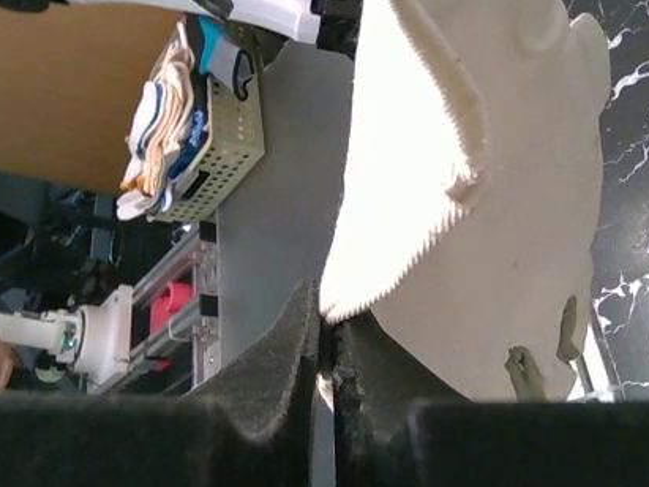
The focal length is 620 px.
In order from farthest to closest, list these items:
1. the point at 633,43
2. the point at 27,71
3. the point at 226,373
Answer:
the point at 27,71 → the point at 633,43 → the point at 226,373

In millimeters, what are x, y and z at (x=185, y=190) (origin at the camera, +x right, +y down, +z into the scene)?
(-184, -71, 827)

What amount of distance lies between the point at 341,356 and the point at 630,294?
0.334m

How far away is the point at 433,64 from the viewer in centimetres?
9.3

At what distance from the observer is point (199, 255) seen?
35.44 inches

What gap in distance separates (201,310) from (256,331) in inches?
4.84

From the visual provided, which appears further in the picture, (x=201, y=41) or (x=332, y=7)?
(x=201, y=41)

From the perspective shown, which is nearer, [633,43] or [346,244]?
[346,244]

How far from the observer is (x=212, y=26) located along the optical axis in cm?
76.1

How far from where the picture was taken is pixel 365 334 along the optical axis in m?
0.103

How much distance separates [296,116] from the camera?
0.765 meters

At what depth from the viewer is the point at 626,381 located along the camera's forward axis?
14.46 inches

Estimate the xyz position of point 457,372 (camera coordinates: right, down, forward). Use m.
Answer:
(0.034, 0.032, 0.157)

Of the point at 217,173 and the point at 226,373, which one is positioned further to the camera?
the point at 217,173

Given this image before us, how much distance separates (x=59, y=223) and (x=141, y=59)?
203.9cm

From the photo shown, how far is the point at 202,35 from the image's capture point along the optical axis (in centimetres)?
77.0

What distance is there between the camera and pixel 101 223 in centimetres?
303.0

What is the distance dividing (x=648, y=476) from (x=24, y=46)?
117.1 cm

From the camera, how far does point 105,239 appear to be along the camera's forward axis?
10.144ft

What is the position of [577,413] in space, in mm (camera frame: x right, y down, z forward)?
(13, 9, 33)

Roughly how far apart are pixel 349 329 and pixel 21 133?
1.298 metres

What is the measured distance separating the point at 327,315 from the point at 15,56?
1.115m

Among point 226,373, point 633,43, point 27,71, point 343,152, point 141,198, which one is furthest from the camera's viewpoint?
point 27,71
